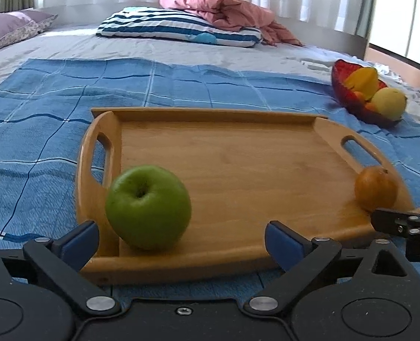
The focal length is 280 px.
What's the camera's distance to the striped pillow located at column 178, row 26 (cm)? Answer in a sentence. The depth of the striped pillow located at column 178, row 26 is 101.0 centimeters.
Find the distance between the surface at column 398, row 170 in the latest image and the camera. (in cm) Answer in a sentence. The surface at column 398, row 170 in the latest image appears at a camera distance of 36.1 centimeters.
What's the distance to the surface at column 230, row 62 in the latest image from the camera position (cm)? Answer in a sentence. Looking through the camera, the surface at column 230, row 62 in the latest image is about 79.6 centimeters away.
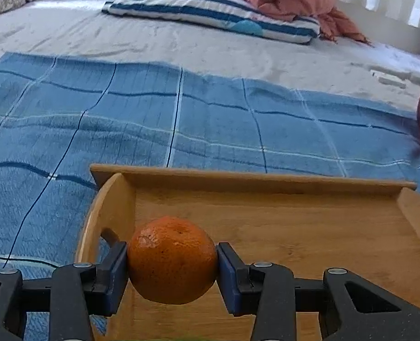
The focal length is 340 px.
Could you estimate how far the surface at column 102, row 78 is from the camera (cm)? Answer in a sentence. The surface at column 102, row 78 lies at roughly 48.5 centimeters from the camera.
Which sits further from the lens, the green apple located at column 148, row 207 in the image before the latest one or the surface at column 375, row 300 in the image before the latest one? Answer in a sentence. Of the surface at column 375, row 300 in the image before the latest one and the green apple located at column 148, row 207 in the image before the latest one, the one sitting further away is the green apple located at column 148, row 207 in the image before the latest one.
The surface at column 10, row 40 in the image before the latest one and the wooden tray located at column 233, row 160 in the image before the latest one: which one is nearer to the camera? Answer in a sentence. Of the surface at column 10, row 40 in the image before the latest one and the wooden tray located at column 233, row 160 in the image before the latest one, nearest the camera position is the wooden tray located at column 233, row 160 in the image before the latest one.
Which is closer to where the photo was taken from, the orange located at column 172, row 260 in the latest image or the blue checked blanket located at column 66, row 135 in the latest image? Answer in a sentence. Comparing the orange located at column 172, row 260 in the latest image and the blue checked blanket located at column 66, row 135 in the latest image, the smaller distance from the camera belongs to the orange.
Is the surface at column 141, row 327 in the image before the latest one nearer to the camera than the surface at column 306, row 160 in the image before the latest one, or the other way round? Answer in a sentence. Between the surface at column 306, row 160 in the image before the latest one and the surface at column 141, row 327 in the image before the latest one, the one more in the foreground is the surface at column 141, row 327 in the image before the latest one.
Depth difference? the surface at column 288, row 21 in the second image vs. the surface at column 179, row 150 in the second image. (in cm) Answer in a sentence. How much farther the surface at column 288, row 21 in the second image is than the surface at column 179, row 150 in the second image from the camera: 62.1 centimeters.
